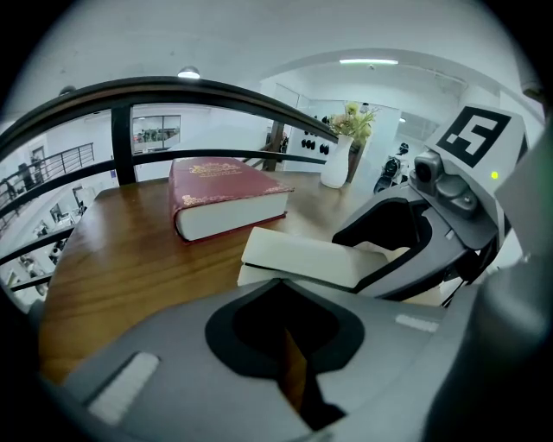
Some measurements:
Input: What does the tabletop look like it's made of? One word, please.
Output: Wood
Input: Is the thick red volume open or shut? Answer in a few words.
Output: It's shut, lying flat.
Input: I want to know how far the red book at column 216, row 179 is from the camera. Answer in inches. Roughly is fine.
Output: 8 inches or so.
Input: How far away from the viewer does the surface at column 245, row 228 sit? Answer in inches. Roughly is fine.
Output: Estimated at 7 inches.
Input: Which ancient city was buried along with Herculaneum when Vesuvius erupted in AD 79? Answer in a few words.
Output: Pompeii
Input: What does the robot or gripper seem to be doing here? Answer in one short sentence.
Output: It seems to be handling a pale, book-like object on a table.
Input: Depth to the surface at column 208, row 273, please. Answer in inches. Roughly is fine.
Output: About 5 inches from the camera.
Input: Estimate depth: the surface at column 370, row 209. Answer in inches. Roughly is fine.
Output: It's roughly 5 inches from the lens.
